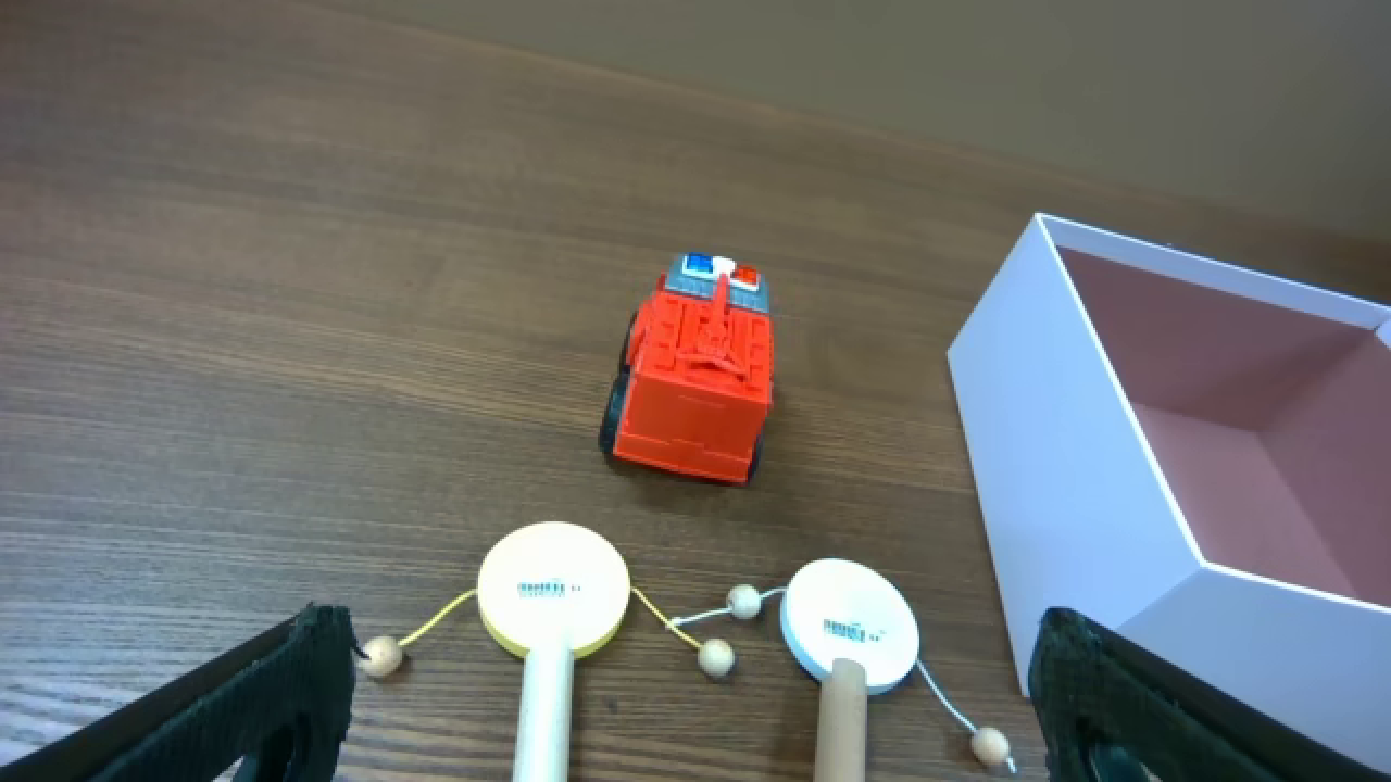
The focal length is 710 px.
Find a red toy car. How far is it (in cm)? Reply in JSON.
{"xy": [692, 383], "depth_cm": 23.2}
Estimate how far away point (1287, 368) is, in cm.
36.4
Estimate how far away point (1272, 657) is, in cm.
21.4
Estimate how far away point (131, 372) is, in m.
0.27
